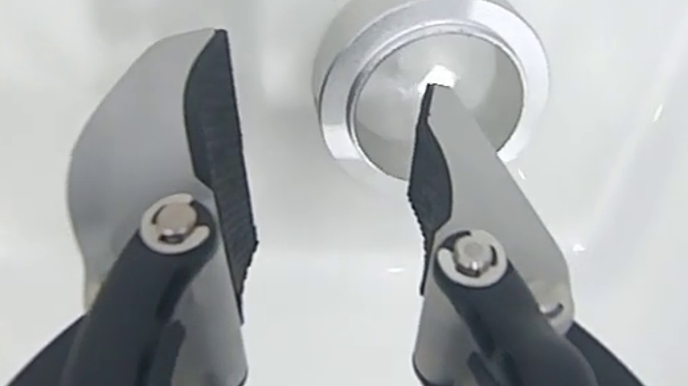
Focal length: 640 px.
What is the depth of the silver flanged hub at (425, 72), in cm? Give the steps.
True size ≈ 4.8 cm
Edge pixels: (315, 96), (543, 48)
Size in pixels = √((543 − 315)² + (96 − 48)²) = 233 px
Depth = focal length × true size / size in pixels = 640 × 4.8 / 233 = 13.2 cm
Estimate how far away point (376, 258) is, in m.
0.170
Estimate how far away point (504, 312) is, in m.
0.080
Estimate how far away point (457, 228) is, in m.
0.095
